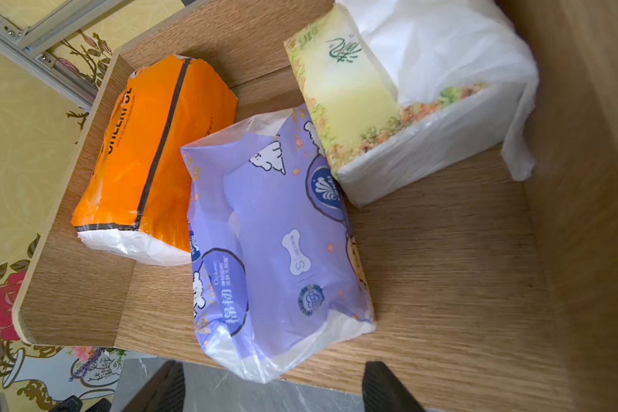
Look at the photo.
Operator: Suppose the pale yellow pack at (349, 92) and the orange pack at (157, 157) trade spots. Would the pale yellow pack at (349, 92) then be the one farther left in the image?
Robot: yes
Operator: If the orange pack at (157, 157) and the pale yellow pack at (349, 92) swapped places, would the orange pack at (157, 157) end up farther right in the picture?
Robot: yes
